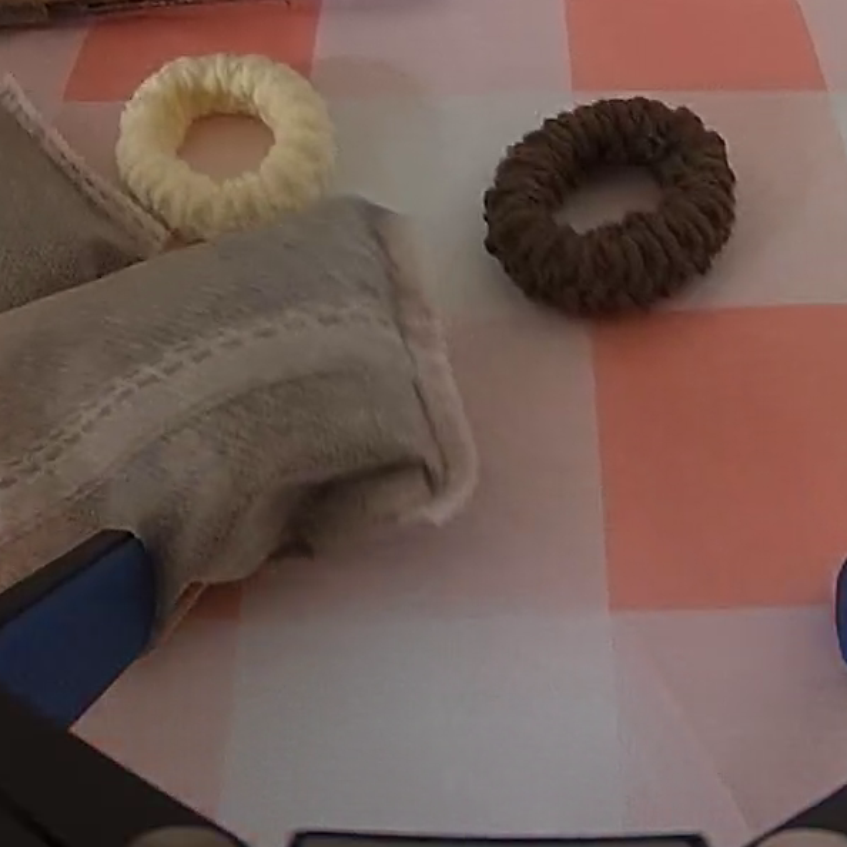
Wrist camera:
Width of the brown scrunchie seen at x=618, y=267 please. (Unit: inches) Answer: About 1.7 inches.
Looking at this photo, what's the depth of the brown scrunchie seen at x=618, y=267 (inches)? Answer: About 7.0 inches.
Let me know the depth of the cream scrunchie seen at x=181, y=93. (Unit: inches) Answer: About 8.1 inches.
